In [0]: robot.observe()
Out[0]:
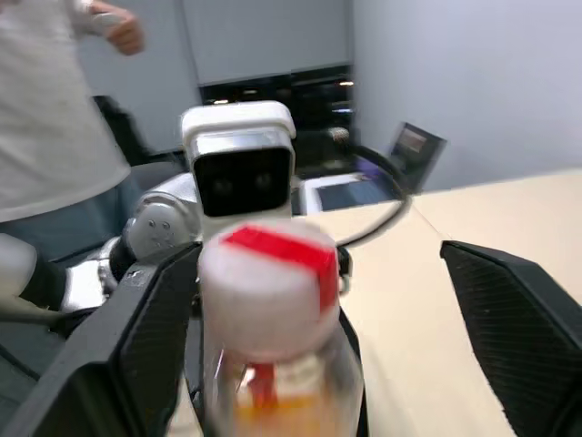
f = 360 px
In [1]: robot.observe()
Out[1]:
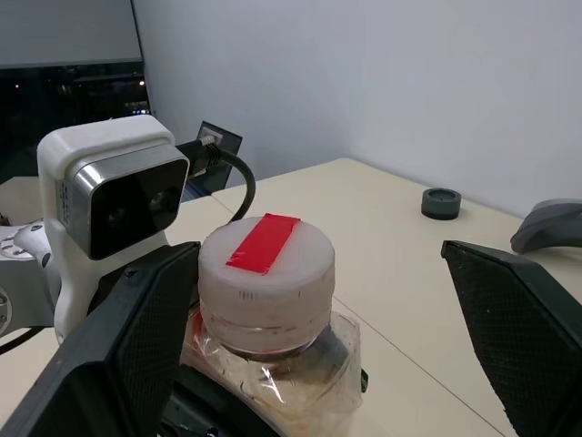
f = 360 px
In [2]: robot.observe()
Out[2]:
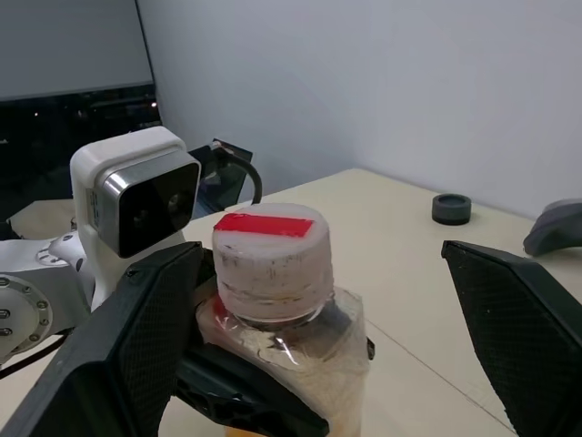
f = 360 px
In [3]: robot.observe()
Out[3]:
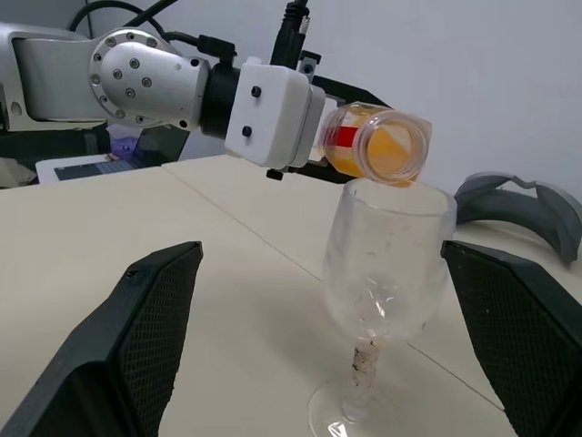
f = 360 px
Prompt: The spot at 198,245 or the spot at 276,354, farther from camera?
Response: The spot at 276,354

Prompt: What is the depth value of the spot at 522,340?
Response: About 6.9 centimetres

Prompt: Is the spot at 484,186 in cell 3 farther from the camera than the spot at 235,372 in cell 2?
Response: Yep

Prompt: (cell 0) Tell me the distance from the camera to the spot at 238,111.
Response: About 14.3 centimetres

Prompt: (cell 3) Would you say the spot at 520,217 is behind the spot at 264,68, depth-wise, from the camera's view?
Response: Yep

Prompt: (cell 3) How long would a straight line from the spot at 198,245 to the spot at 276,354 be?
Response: About 23.5 centimetres

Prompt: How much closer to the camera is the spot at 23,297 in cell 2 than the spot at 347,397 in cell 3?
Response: 7.6 centimetres

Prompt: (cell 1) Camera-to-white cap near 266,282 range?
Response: About 9.1 centimetres

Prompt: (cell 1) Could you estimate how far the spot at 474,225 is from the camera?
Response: About 57.8 centimetres

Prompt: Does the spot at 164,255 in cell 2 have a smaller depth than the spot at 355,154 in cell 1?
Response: Yep

